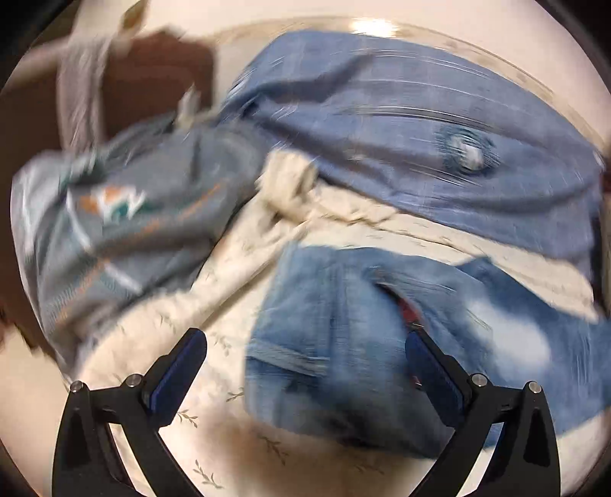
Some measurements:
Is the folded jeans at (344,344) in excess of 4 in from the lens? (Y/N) Y.
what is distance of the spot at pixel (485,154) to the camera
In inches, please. It's 13.7 in away.
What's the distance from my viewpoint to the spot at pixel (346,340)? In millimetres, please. It's about 153 mm away.
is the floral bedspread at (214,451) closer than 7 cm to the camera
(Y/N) N.
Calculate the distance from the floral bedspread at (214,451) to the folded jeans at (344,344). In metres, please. Around 0.124 m.
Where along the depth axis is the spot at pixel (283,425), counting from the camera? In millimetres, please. 113 mm, roughly.
